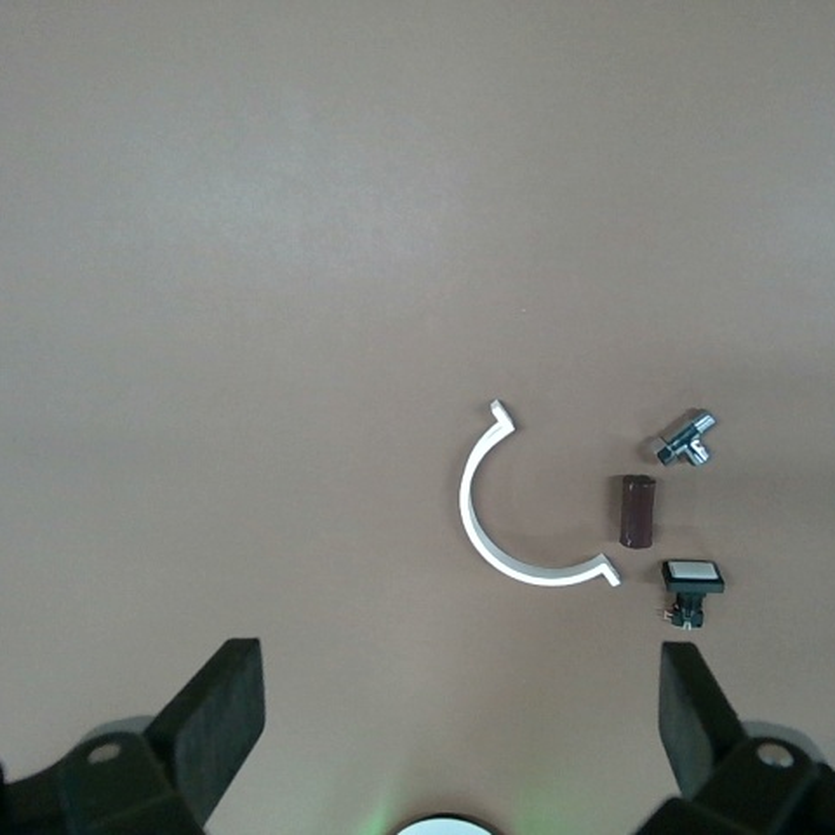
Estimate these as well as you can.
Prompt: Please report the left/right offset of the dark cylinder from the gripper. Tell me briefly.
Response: 12.8 centimeters right.

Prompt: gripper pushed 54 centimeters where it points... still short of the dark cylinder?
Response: Nope.

